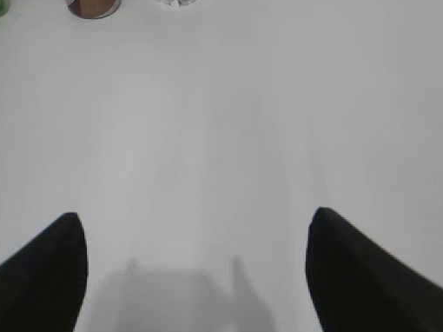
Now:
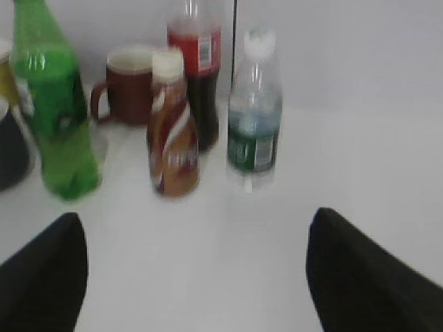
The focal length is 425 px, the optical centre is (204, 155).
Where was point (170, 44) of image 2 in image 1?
out of view
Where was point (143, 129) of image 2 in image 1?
out of view
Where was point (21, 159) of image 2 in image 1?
out of view
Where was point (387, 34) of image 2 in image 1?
out of view
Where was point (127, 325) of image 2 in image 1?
[51, 137]
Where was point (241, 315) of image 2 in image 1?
[168, 121]
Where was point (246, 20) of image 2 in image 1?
out of view
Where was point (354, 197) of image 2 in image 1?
[285, 9]
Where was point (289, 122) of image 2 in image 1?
out of view
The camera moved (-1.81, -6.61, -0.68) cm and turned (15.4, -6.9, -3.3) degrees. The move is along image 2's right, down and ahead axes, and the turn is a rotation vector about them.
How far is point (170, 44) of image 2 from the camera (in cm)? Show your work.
Match in image 1: out of view, so can't triangulate
Estimated depth ≈ 46.5 cm
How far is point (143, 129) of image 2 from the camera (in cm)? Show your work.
Match in image 1: out of view, so can't triangulate
Estimated depth ≈ 55.1 cm
